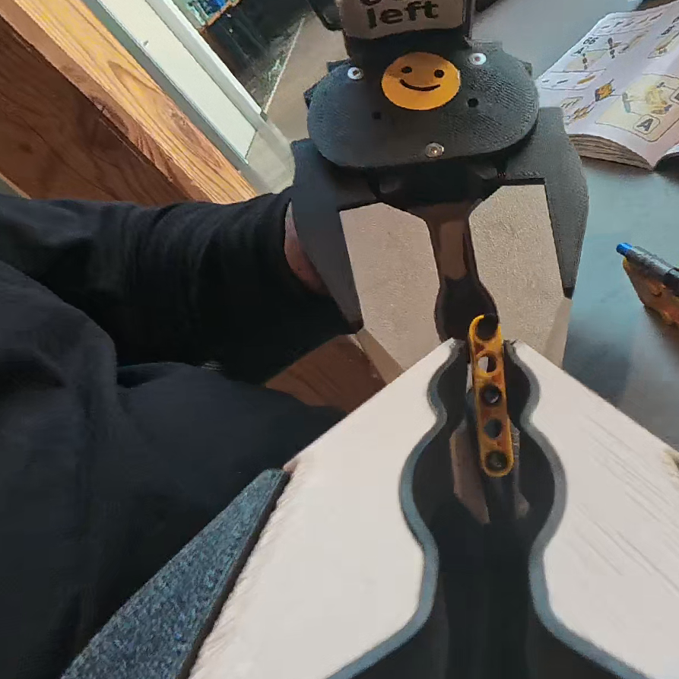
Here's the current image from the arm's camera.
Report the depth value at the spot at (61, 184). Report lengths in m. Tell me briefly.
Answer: From where the picture was taken, the spot at (61, 184) is about 0.897 m away.
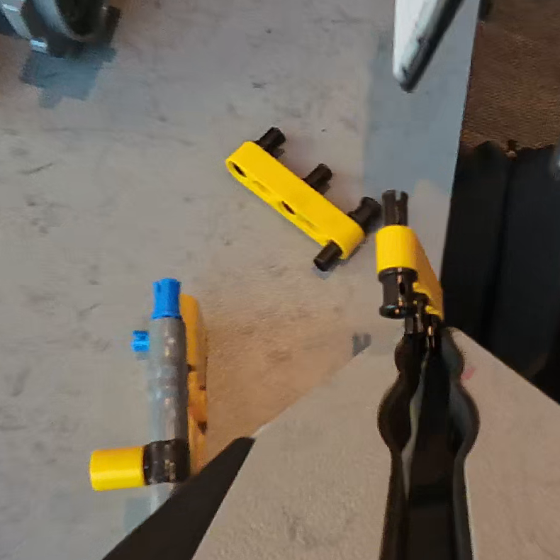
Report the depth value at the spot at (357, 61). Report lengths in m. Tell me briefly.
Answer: From where the picture was taken, the spot at (357, 61) is about 0.189 m away.
